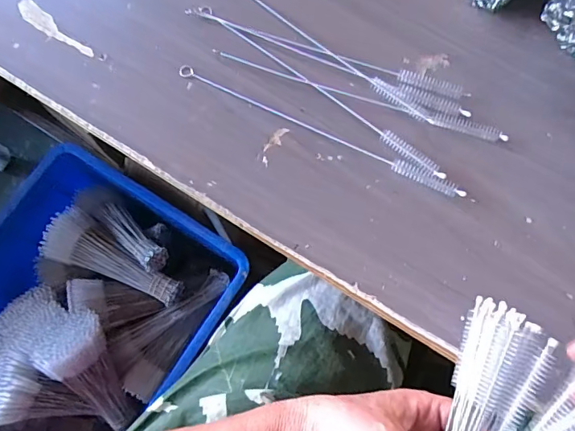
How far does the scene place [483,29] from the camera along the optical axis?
0.380 meters

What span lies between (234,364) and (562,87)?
1.144 feet

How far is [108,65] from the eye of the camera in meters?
0.361

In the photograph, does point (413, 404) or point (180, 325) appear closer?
point (413, 404)

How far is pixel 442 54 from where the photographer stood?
0.373m

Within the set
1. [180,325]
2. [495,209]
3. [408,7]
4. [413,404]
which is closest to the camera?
[413,404]

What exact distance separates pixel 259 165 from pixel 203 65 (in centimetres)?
9.4

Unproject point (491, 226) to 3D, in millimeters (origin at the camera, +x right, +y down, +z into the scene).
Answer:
(149, 8, 338)

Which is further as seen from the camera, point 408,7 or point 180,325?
point 180,325

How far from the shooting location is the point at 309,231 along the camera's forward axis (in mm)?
336

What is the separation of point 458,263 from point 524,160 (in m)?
0.097

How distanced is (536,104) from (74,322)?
0.670 m

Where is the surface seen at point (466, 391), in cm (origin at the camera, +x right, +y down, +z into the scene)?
(10.6, 10.4, 27.4)

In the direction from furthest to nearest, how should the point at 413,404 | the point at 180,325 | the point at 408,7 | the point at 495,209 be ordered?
the point at 180,325, the point at 408,7, the point at 495,209, the point at 413,404

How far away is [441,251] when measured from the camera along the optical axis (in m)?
0.332

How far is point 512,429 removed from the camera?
0.259 metres

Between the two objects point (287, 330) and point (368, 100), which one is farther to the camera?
point (287, 330)

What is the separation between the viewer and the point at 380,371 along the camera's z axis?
40.0cm

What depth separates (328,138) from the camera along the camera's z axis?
0.352 meters

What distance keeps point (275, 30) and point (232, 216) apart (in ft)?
0.520

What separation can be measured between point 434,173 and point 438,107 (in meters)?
0.053

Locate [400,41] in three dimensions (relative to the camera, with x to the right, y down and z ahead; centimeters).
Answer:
(9.2, -14.2, 37.7)

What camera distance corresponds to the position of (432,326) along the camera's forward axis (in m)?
0.320
